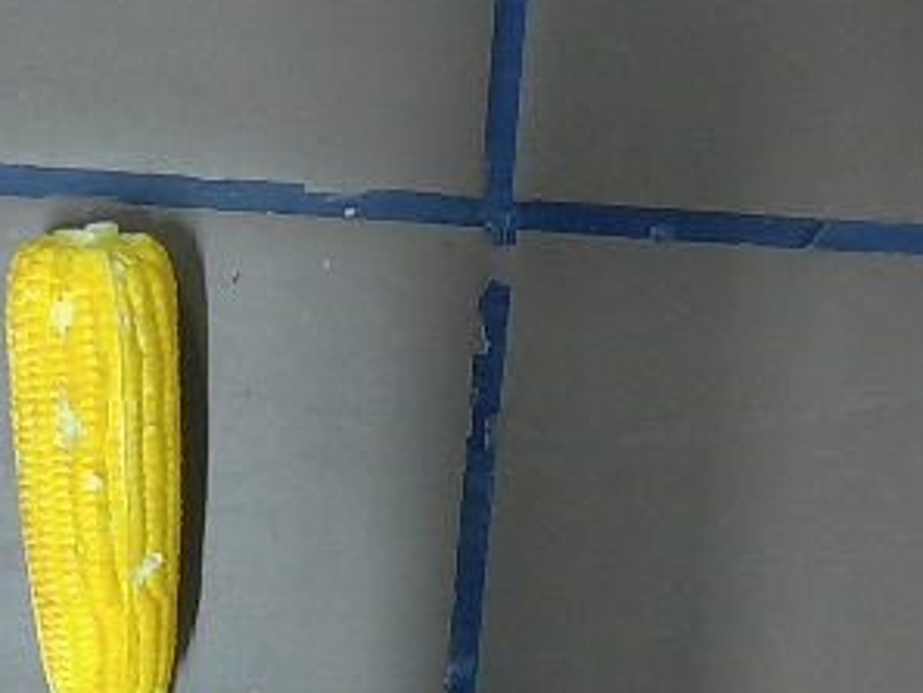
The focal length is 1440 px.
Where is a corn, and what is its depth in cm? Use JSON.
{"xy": [94, 337], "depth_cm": 41.8}
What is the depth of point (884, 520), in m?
0.481
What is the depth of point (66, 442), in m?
0.423
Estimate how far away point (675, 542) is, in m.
0.482
